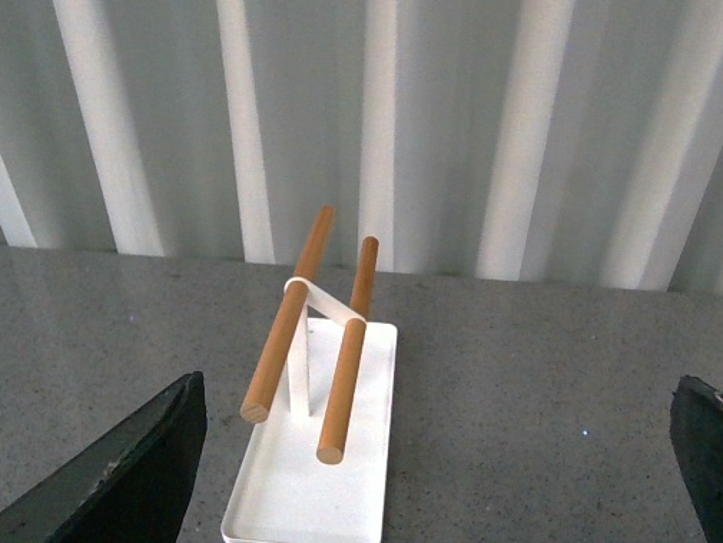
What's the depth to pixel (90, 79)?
Roughly 58.4 cm.
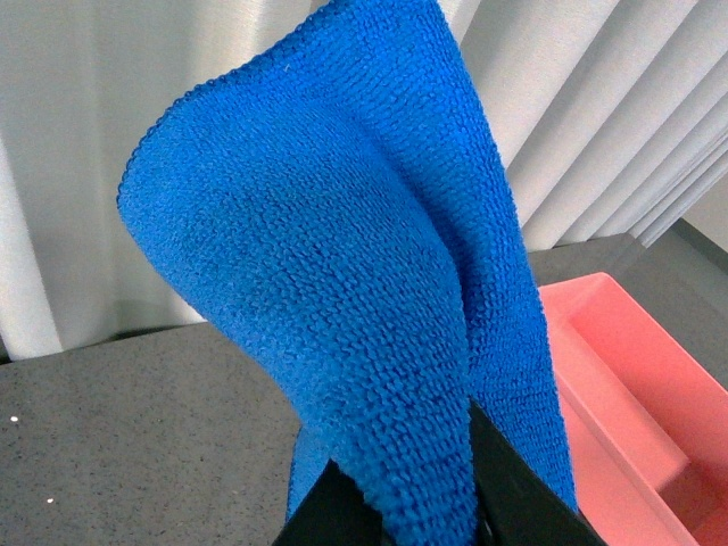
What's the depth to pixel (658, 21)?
Roughly 49.3 cm.
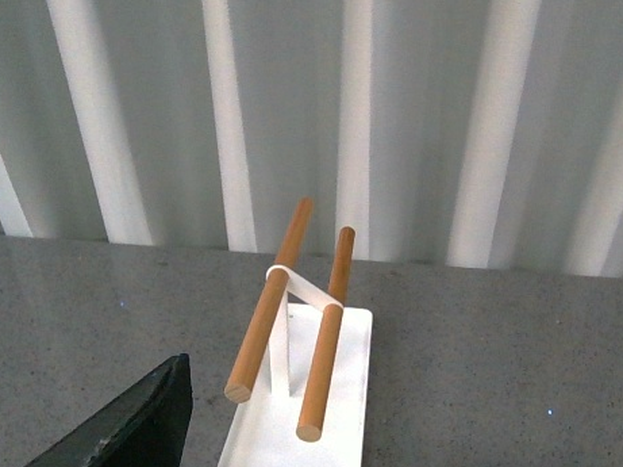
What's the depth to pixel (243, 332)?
Roughly 55.8 cm.
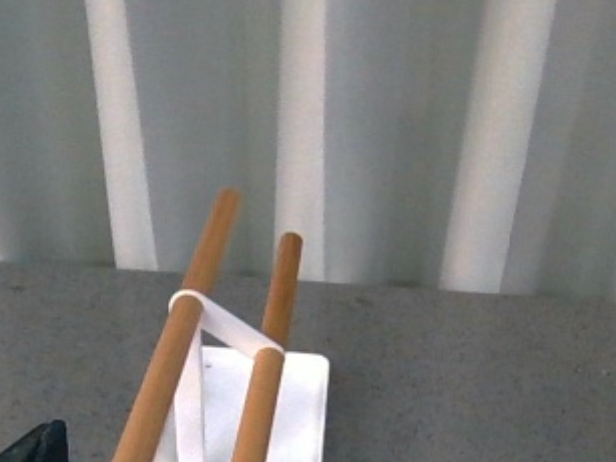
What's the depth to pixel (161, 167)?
Roughly 64.3 cm.
